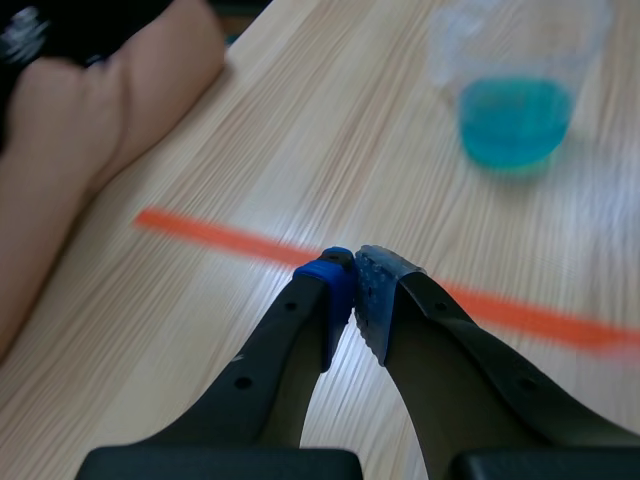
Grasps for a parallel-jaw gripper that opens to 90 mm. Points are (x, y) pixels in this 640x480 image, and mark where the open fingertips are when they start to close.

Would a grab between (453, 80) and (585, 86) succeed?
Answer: No

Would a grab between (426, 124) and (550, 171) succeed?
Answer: No

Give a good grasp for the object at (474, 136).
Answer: [[445, 102], [571, 126]]

